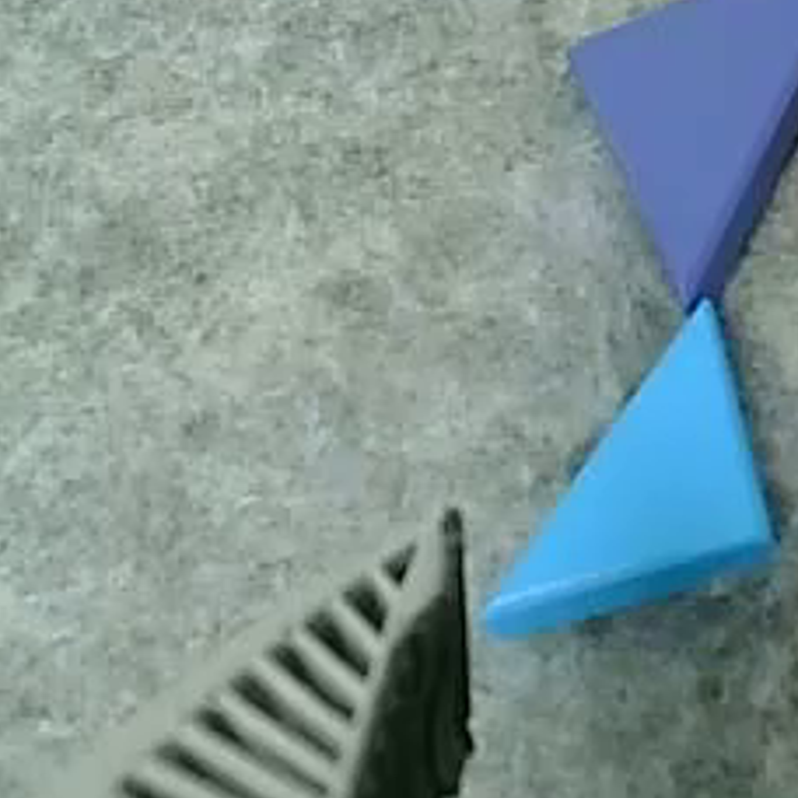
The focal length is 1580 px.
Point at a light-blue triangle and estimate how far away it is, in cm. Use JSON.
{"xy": [649, 488], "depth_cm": 18.1}
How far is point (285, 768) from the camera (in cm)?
9.4
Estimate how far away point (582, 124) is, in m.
0.220
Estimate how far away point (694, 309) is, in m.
0.196
